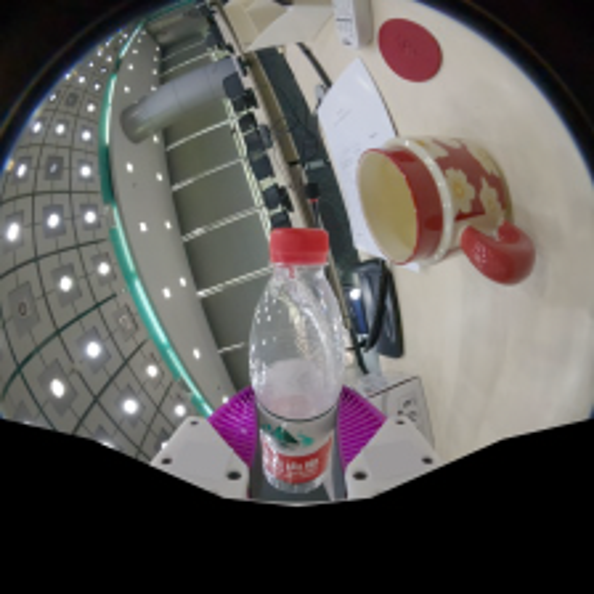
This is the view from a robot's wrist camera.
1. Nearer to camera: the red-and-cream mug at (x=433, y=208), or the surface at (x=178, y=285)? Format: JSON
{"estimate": "red-and-cream mug at (x=433, y=208)"}
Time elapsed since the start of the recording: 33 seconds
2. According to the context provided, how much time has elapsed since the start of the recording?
The time elapsed since the start of the recording is 33 seconds.
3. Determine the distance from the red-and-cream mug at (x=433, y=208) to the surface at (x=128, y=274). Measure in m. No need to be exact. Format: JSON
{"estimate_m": 3.7}
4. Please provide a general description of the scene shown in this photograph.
The photograph is a wide-angle, sideways view of an indoor space with a pale tabletop and a ceiling bearing many small lights. A clear plastic bottle is held between the purple fingers of a gripper, and a mug with a floral pattern stands on the tabletop. A round coaster-like disc and a sheet of paper are also visible on the tabletop.
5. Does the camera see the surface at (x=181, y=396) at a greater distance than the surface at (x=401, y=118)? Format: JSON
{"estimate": true}
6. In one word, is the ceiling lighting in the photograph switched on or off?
On
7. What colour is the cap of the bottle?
The cap of the bottle is red.
